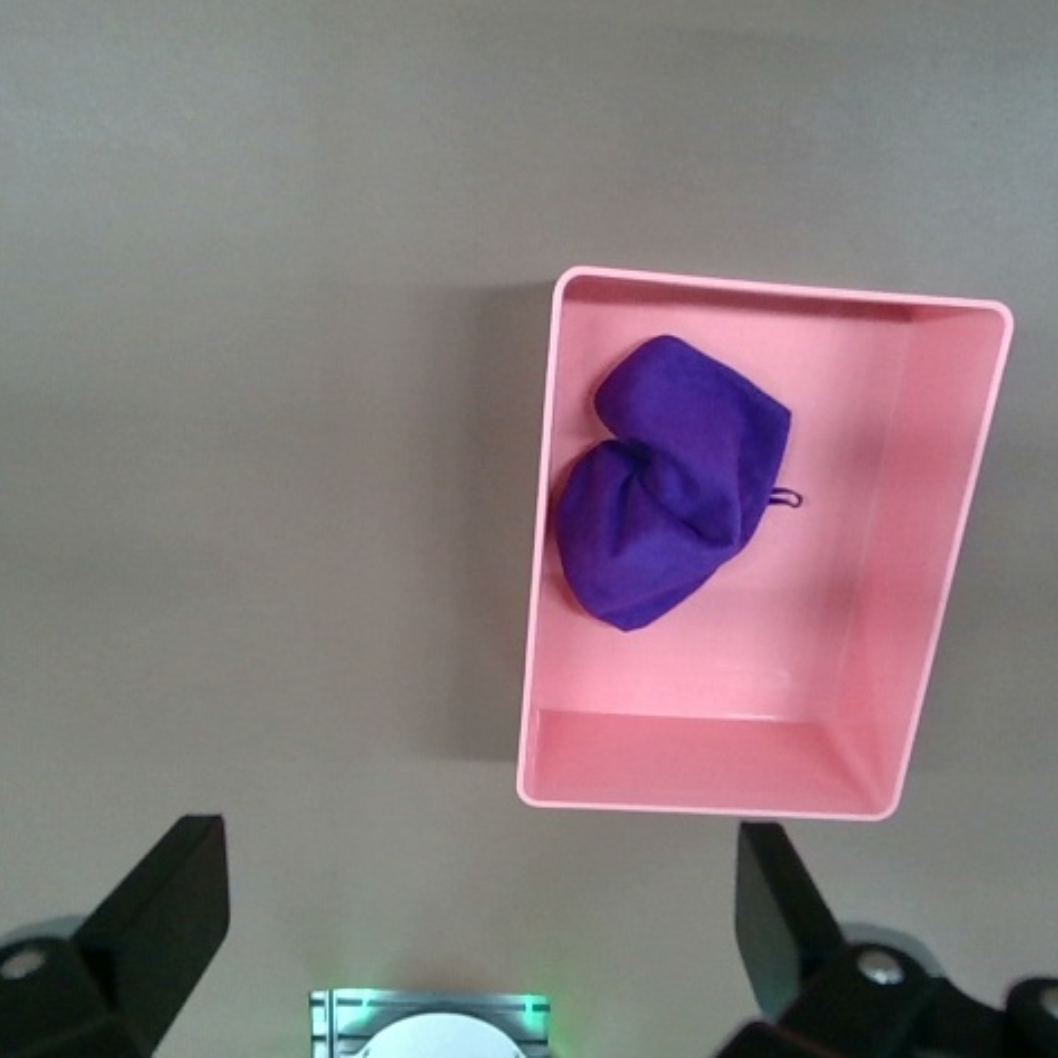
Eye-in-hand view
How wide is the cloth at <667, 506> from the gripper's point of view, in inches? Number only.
6.4

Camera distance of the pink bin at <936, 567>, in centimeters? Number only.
50.3

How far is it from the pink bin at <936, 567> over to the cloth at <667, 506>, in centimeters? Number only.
16.0

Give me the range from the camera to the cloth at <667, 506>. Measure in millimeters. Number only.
535

